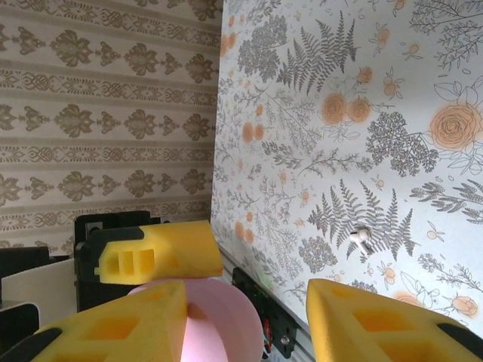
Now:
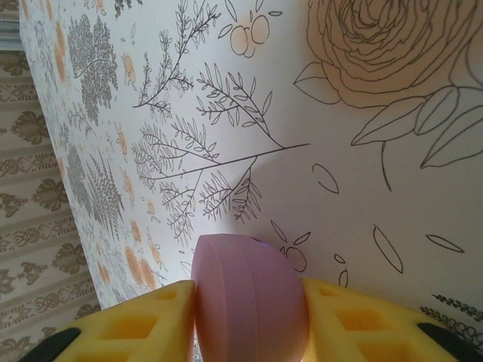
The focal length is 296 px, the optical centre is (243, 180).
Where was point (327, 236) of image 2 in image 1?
out of view
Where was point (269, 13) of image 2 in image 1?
out of view
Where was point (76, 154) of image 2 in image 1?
[281, 24]
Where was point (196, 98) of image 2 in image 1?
out of view
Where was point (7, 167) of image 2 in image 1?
[177, 32]
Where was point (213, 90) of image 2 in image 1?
out of view
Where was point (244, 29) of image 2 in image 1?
out of view
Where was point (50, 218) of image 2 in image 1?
[192, 87]
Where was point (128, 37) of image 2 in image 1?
out of view
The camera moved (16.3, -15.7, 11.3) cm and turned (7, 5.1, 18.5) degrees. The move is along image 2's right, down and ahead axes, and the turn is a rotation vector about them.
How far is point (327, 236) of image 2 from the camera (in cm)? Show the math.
Match in image 1: out of view, so can't triangulate
Depth: about 9.0 cm
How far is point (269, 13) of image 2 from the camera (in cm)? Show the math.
Match in image 1: out of view, so can't triangulate
Depth: about 8.6 cm
